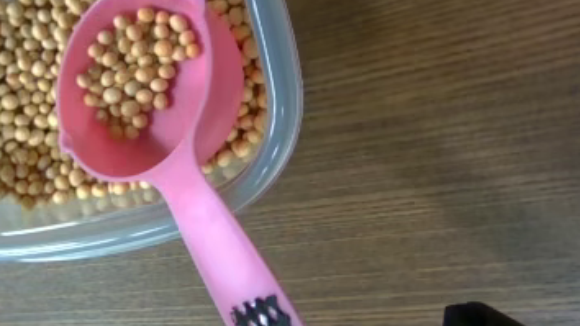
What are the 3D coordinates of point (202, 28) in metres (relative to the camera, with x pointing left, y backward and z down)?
(0.032, -0.187, -0.048)

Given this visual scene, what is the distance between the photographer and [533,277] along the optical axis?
234mm

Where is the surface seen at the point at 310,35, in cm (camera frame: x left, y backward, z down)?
(-0.8, -22.8, -5.5)

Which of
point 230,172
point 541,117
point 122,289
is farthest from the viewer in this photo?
point 122,289

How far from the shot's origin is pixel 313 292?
0.247 m

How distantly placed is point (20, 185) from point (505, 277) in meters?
0.205

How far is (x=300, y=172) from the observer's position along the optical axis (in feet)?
0.783

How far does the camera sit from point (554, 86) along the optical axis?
0.221 m

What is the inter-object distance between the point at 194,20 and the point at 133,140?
0.054 metres

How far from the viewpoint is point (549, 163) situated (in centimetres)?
22.6

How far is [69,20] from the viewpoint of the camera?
204 mm

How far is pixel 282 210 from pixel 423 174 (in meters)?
0.061

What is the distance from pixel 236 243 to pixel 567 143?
141 millimetres

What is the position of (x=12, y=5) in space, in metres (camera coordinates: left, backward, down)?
(0.114, -0.201, -0.065)

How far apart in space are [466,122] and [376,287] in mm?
80

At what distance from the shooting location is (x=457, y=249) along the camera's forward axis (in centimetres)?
23.6

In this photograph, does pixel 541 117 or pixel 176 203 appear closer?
pixel 176 203

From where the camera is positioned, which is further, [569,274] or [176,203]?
[569,274]

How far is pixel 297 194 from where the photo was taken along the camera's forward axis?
0.241 m

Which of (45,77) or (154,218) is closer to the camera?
(154,218)

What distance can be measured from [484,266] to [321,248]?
0.065 metres

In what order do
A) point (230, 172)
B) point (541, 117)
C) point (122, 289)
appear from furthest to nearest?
point (122, 289), point (541, 117), point (230, 172)

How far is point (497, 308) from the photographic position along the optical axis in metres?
0.238
